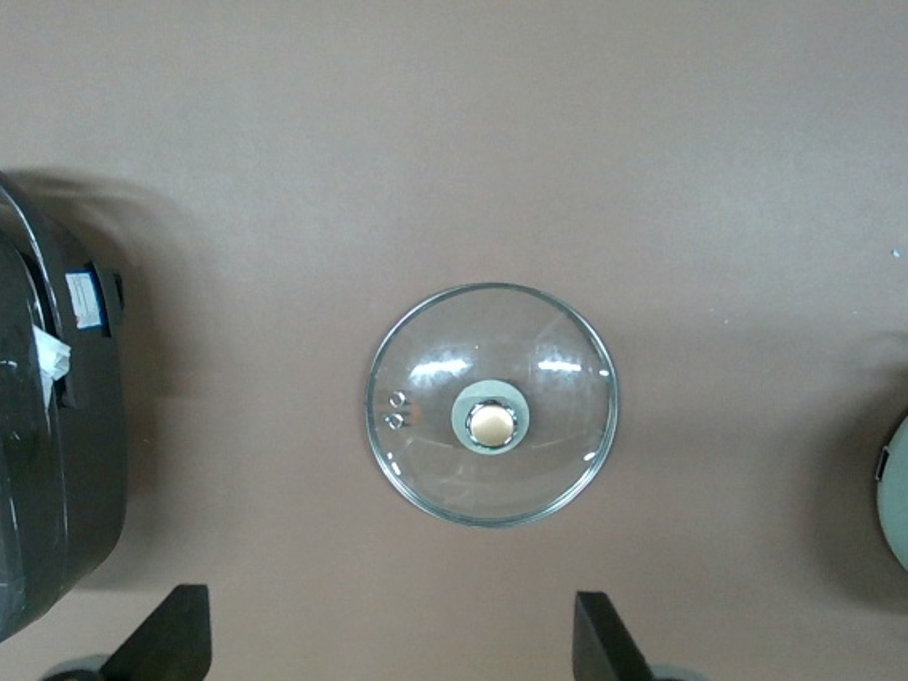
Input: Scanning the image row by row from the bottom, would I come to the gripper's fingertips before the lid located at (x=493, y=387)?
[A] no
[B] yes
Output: B
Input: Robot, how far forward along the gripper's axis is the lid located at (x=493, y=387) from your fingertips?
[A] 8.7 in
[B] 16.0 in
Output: B
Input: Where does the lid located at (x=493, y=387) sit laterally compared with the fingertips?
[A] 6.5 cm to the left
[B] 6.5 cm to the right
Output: B
